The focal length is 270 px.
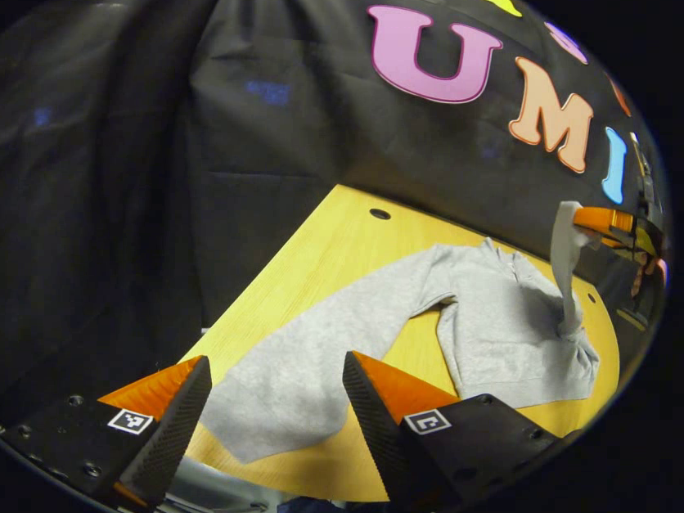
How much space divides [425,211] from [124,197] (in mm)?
727

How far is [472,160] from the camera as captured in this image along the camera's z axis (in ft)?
1.894

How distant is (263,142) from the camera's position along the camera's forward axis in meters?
0.569

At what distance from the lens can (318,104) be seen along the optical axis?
0.548m

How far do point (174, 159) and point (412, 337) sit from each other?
62.8 cm

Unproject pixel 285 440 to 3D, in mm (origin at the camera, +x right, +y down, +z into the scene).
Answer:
(-32, 169, 158)

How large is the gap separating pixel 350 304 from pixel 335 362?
3.53 inches

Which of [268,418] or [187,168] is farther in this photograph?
[187,168]

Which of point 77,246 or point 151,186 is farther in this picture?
point 151,186

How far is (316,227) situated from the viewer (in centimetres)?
48.1

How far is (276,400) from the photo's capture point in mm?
188

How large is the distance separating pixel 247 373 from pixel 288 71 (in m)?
0.687

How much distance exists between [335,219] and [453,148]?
0.381 meters

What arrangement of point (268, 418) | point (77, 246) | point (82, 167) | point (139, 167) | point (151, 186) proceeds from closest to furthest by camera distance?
point (268, 418)
point (82, 167)
point (77, 246)
point (139, 167)
point (151, 186)

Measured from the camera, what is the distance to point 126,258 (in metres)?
0.412

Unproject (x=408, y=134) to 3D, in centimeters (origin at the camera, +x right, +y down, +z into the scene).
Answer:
(18.3, -33.5, 57.6)

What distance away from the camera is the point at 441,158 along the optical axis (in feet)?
1.954

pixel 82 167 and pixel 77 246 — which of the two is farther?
pixel 77 246

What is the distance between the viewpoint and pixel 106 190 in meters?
0.302

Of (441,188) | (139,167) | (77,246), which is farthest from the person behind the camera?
(441,188)

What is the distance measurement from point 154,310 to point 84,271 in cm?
29.7

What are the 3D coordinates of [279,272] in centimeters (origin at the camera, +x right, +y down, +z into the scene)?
(-8.4, 2.4, 34.7)

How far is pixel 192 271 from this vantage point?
28.49 inches
